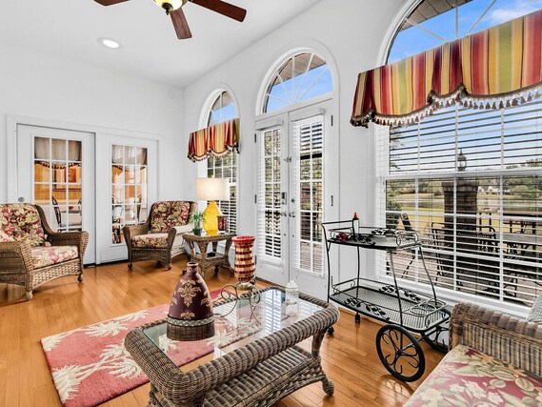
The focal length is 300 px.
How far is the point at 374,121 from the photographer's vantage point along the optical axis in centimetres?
243

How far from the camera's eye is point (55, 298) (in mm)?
3185

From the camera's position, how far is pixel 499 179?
1.93 meters

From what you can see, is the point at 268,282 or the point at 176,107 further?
the point at 176,107

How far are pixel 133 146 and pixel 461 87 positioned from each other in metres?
4.66

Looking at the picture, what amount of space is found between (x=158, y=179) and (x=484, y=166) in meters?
4.67

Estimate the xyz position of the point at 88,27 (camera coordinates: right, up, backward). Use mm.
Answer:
(-2096, 2025, -3481)

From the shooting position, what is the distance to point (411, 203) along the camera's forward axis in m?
2.41

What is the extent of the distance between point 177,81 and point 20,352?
4.31 m

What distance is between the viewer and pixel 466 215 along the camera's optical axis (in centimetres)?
207

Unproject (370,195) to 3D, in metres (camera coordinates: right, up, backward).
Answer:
(0.88, 0.07, -2.61)

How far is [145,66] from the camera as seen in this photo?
4500 mm

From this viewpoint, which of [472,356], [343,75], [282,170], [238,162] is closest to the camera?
[472,356]

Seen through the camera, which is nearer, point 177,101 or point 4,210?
point 4,210

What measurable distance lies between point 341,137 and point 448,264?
142cm

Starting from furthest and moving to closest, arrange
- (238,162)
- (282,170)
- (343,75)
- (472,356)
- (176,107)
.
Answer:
(176,107)
(238,162)
(282,170)
(343,75)
(472,356)

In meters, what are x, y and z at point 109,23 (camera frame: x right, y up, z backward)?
(-1.81, 2.02, -3.39)

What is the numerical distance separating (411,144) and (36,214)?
4334 millimetres

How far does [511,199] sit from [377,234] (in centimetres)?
89

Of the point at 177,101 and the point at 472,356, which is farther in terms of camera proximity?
the point at 177,101

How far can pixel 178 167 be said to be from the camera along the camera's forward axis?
5407 mm

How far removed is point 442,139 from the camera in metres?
2.20

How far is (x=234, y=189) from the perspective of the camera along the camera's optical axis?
14.4 feet
